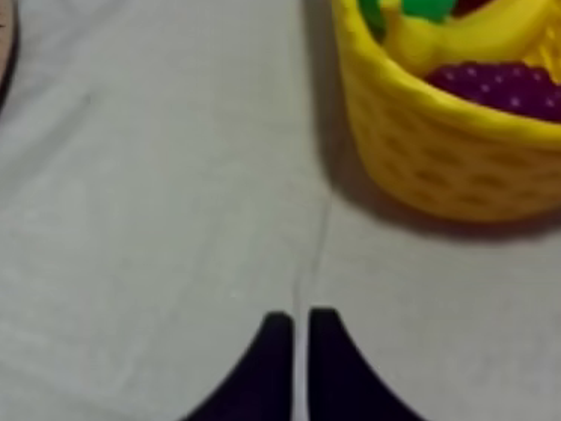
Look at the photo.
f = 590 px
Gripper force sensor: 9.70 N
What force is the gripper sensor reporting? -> The gripper sensor is reporting 9.70 N.
What depth would a depth sensor at the camera report for the yellow basket near (x=510, y=160)? Round it. -> approximately 22 cm
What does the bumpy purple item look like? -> A bunch of toy grapes
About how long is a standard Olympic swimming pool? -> A standard Olympic swimming pool is 50 metres long.
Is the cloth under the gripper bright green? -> No, the cloth is a pale, whitish grey.
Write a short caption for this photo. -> Gripper near a basket of toy fruit
Estimate how far from the lens the point near (x=480, y=29) is. Round it. -> approximately 32 cm
